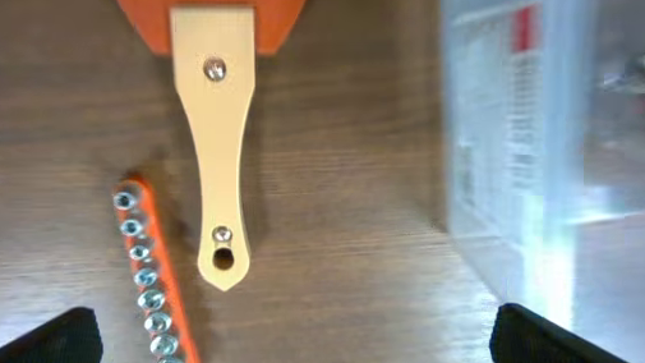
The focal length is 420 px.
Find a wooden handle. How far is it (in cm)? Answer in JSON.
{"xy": [213, 31], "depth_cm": 17.2}
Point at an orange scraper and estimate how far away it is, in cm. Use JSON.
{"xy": [211, 1], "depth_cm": 17.2}
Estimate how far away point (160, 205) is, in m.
0.206
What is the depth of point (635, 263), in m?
0.237
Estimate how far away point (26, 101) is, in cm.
18.8
